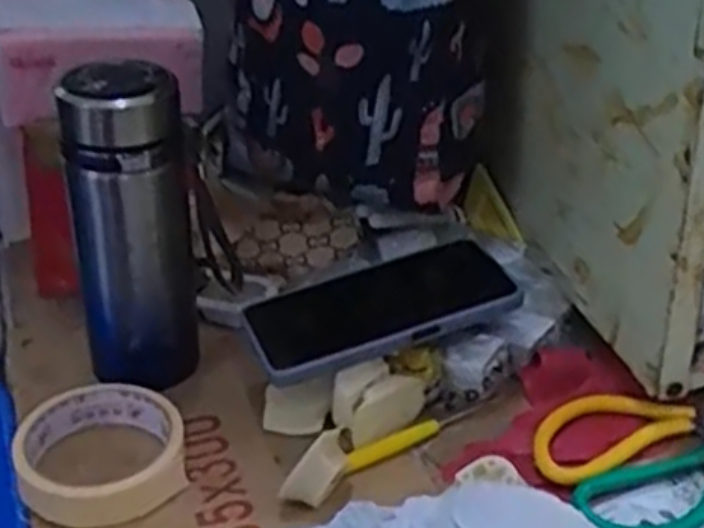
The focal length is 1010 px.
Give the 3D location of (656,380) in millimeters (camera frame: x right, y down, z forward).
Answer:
(175, 67, 571)

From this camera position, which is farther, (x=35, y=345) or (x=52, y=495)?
(x=35, y=345)

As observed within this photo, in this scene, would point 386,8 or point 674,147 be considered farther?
point 386,8

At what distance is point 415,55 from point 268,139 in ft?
0.36

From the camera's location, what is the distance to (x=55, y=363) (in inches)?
27.26

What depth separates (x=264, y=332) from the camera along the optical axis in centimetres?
63.9

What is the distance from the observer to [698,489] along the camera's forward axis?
22.12 inches

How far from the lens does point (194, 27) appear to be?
2.248 feet

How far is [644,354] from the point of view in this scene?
1.874 ft

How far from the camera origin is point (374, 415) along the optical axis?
60.2 cm

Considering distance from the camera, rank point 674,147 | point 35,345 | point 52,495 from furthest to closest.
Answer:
point 35,345
point 52,495
point 674,147

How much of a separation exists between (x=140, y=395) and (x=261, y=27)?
0.761 ft

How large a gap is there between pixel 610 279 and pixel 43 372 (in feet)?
1.25

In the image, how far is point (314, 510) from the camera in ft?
1.83

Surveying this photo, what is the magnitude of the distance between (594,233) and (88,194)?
11.93 inches

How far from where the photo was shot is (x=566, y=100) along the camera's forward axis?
1.919 feet

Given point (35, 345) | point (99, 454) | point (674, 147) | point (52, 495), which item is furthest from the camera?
point (35, 345)

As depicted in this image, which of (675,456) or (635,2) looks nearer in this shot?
(635,2)

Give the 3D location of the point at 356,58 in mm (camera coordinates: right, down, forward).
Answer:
(3, -118, 578)

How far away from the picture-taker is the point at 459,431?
0.62 metres

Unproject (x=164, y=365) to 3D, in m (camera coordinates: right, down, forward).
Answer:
(-0.125, 0.068, 0.679)

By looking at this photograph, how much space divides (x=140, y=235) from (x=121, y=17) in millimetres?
160

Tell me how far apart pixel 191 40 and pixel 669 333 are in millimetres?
360
